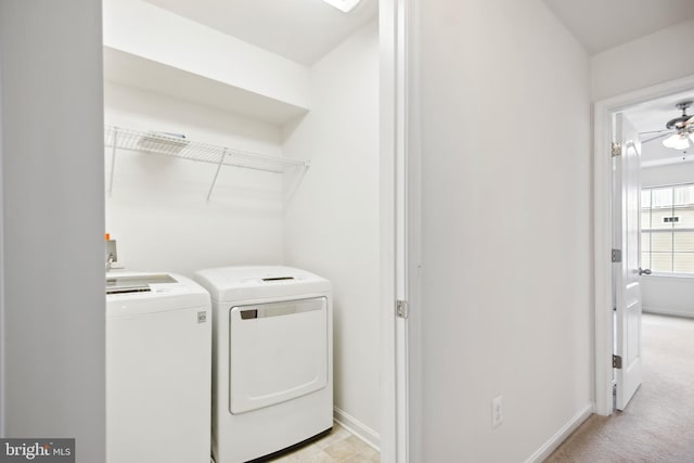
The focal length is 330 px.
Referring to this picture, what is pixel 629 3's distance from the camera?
1704 mm

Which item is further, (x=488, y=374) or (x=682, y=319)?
(x=682, y=319)

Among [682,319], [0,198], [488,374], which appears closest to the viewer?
[0,198]

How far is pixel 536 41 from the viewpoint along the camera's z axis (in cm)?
169

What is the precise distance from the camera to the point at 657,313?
5168 millimetres

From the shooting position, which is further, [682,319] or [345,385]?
[682,319]

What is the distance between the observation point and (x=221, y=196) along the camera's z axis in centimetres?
234

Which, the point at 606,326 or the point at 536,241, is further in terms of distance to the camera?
the point at 606,326

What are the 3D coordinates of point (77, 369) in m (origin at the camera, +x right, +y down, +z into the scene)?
(-0.40, 0.20, 0.49)

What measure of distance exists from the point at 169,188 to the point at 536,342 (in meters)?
2.32

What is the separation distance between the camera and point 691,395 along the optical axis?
7.81 ft

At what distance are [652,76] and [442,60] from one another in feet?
5.53

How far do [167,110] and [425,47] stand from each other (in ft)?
5.74

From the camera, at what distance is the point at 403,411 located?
1.08 m

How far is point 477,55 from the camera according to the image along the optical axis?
1340mm

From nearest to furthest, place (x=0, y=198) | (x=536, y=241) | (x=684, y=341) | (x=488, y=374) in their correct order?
(x=0, y=198) → (x=488, y=374) → (x=536, y=241) → (x=684, y=341)

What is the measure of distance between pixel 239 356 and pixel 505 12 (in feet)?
6.65

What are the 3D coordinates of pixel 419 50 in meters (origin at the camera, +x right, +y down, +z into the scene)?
(0.24, -0.61, 1.11)

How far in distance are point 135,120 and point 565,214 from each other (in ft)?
8.62

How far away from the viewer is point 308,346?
1.83 meters

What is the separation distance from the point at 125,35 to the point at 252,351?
170 cm

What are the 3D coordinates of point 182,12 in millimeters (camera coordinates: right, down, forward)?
(-886, -1181, 1778)

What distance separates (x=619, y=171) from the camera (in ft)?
7.17
